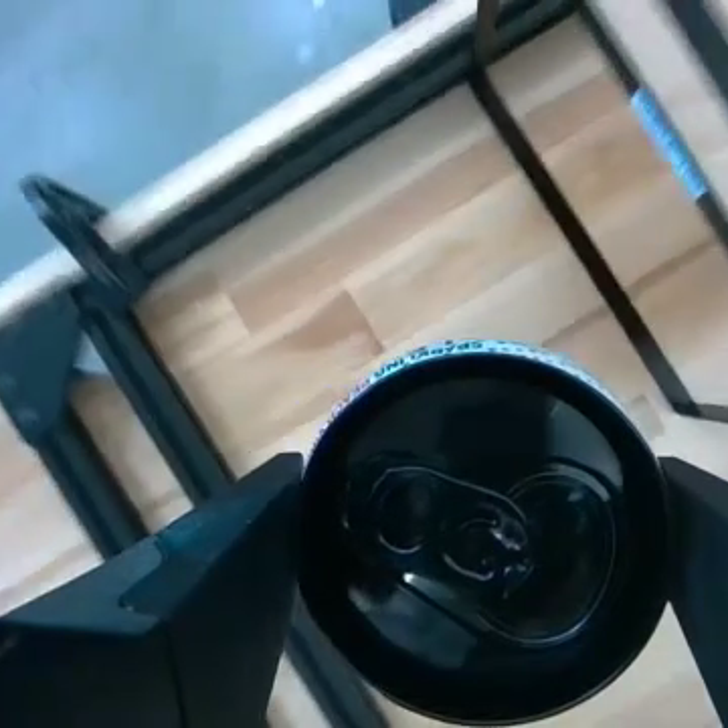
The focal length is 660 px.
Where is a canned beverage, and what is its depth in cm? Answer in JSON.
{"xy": [482, 506], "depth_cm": 9.4}
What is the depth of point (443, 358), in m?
0.096
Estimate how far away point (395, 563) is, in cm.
9.5
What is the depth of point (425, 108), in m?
0.342
